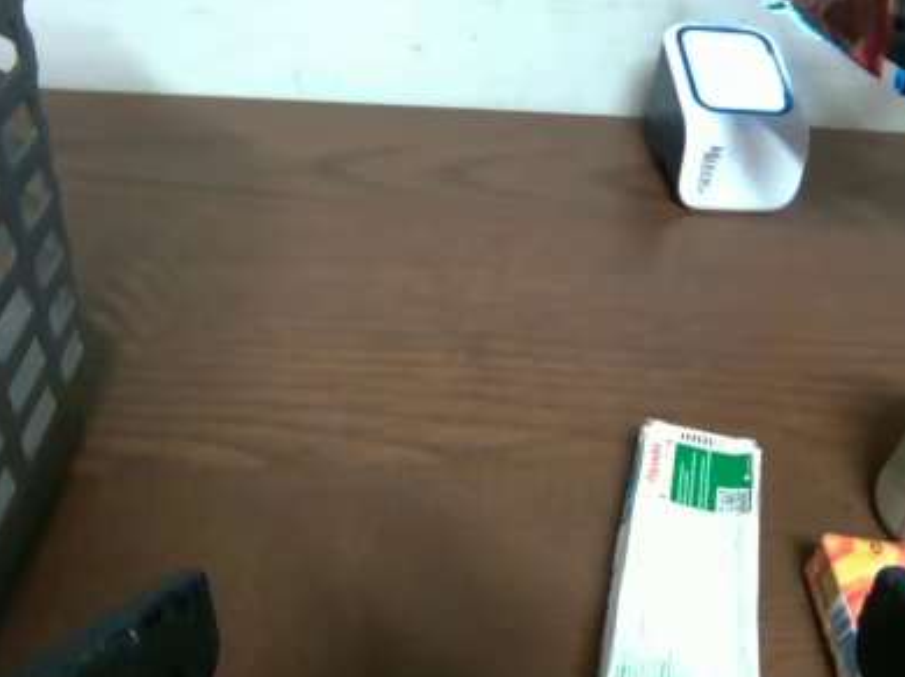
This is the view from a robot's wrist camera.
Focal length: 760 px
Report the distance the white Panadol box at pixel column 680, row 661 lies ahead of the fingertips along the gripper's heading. 11.1 centimetres
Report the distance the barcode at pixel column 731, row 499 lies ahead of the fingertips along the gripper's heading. 18.0 centimetres
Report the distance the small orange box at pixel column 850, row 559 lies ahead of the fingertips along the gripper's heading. 15.0 centimetres
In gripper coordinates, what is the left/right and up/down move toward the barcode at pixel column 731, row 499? 8.0 centimetres to the right, 12.3 centimetres down
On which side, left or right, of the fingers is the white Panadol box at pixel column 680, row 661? right
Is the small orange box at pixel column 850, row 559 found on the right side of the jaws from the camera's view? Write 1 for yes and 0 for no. 1
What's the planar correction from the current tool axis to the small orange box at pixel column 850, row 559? 11.9 centimetres to the right, 12.8 centimetres down
